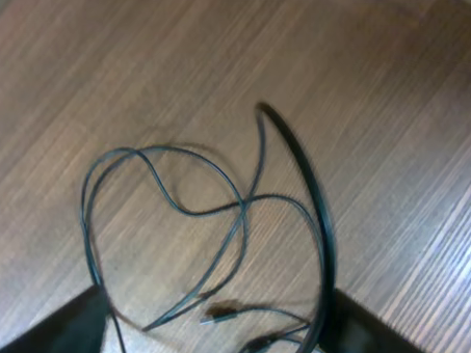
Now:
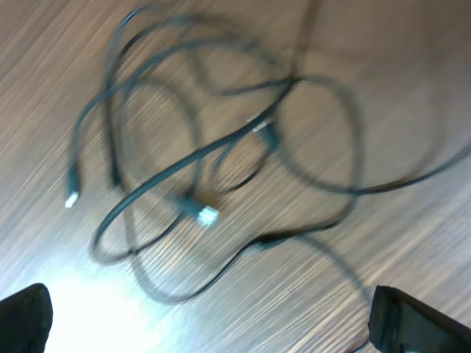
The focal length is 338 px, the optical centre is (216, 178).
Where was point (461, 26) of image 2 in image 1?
[379, 144]
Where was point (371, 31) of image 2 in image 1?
[313, 152]
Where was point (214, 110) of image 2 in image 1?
[189, 230]
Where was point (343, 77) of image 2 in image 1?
[297, 191]
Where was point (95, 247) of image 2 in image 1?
out of view
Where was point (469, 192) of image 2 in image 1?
[412, 277]
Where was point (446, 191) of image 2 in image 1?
[395, 279]
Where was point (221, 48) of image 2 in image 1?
[189, 173]
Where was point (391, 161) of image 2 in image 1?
[347, 258]
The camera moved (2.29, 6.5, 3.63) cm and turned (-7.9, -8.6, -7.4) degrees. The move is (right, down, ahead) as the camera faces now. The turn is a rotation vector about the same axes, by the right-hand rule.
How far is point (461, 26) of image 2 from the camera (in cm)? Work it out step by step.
Same point in image 1: (379, 144)
Lens distortion: small
With the camera's turn undone = (379, 144) rotated by (7.9, 8.6, 7.4) degrees = (458, 118)
Disparity in y = 118 - 26 = 92 px
Pixels from centre = 118 - 178 = -60 px
Depth = (focal length · move down - pixels from centre · move ahead) / disparity = (338 · 6.5 - (-60) · 3.63) / 92 = (2197 - (-217.8)) / 92 = 2414.8 / 92 = 26.2 cm
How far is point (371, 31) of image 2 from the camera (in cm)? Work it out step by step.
Same point in image 1: (313, 152)
Lens distortion: small
With the camera's turn undone = (313, 152) rotated by (7.9, 8.6, 7.4) degrees = (379, 119)
Disparity in y = 119 - 31 = 88 px
Pixels from centre = 119 - 178 = -59 px
Depth = (focal length · move down - pixels from centre · move ahead) / disparity = (338 · 6.5 - (-59) · 3.63) / 88 = (2197 - (-214.17)) / 88 = 2411.17 / 88 = 27.4 cm
